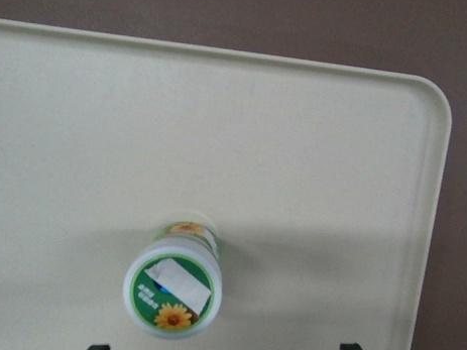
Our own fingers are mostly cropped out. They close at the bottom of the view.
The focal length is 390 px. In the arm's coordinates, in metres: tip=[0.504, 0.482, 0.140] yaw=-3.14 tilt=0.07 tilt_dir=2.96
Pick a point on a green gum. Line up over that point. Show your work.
Green gum: at (173, 288)
Spot straight below the gripper: (226, 256)
Gap right in the image ≈ -0.029 m
Gap up in the image ≈ 0.004 m
Image right, in the arm's axes = (cos(yaw), sin(yaw)) = (cos(-3.14), sin(-3.14)) = (-1.000, -0.002)
Image up, in the arm's axes = (-sin(yaw), cos(yaw)) = (0.002, -1.000)
Move = gap right * image right + gap up * image up = -0.029 * (-1.000, -0.002) + 0.004 * (0.002, -1.000) = (0.029, -0.004) m
New position = tip + move = (0.504, 0.482) + (0.029, -0.004) = (0.533, 0.478) m
Length of the move = sqrt(0.029^2 + (-0.004)^2) = 0.029 m
Lined up to begin with (within 0.02 m)? 0.029 >= 0.02, so no
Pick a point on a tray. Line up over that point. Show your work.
Tray: at (347, 172)
Spot straight below the gripper: (226, 256)
Gap right in the image ≈ 0.094 m
Gap up in the image ≈ 0.062 m
Image right, in the arm's axes = (cos(yaw), sin(yaw)) = (cos(-3.14), sin(-3.14)) = (-1.000, -0.002)
Image up, in the arm's axes = (-sin(yaw), cos(yaw)) = (0.002, -1.000)
Move = gap right * image right + gap up * image up = 0.094 * (-1.000, -0.002) + 0.062 * (0.002, -1.000) = (-0.094, -0.062) m
New position = tip + move = (0.504, 0.482) + (-0.094, -0.062) = (0.410, 0.420) m
Length of the move = sqrt((-0.094)^2 + (-0.062)^2) = 0.113 m
Lined up to begin with (within 0.02 m)? 0.113 >= 0.02, so no
